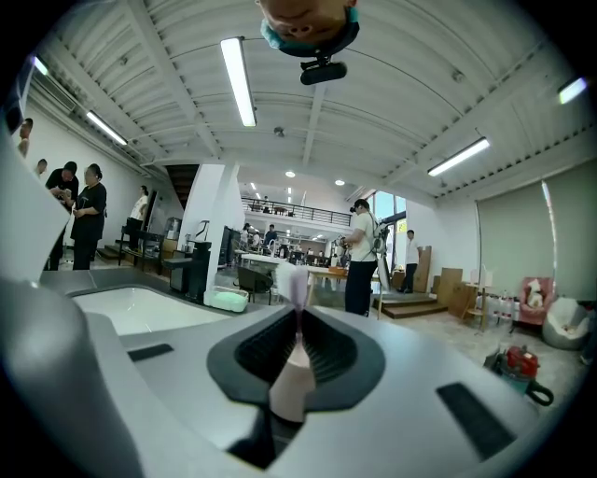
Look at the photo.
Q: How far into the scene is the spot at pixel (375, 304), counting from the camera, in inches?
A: 79.7 in.
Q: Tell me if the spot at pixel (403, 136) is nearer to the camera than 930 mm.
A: No.
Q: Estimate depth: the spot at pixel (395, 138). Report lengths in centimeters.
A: 166.4 cm.
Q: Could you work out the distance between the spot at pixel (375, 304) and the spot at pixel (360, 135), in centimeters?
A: 267.8 cm.
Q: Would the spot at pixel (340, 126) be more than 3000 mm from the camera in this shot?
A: No.
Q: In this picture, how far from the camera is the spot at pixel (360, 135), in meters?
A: 1.759 m.
